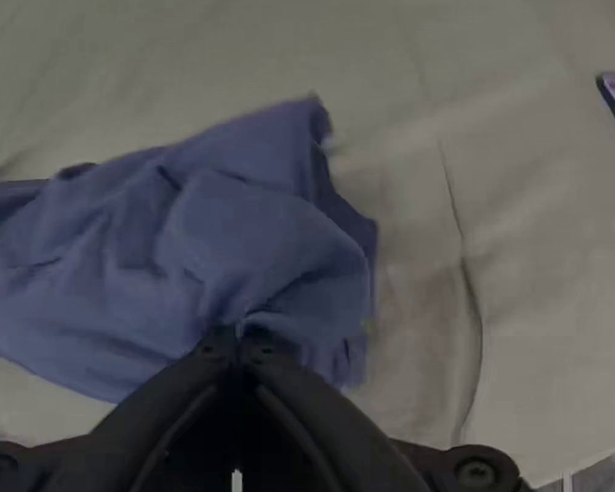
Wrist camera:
* **pixel column 363, row 102 depth estimate:** 9.6 inches.
* **pixel column 395, row 335 observed depth:** 7.3 inches.
* **pixel column 431, row 235 range from camera:** 8.1 inches.
* **pixel column 514, row 0 range from camera:** 11.1 inches.
* **lens-to-pixel column 156, row 78 distance:** 10.6 inches.
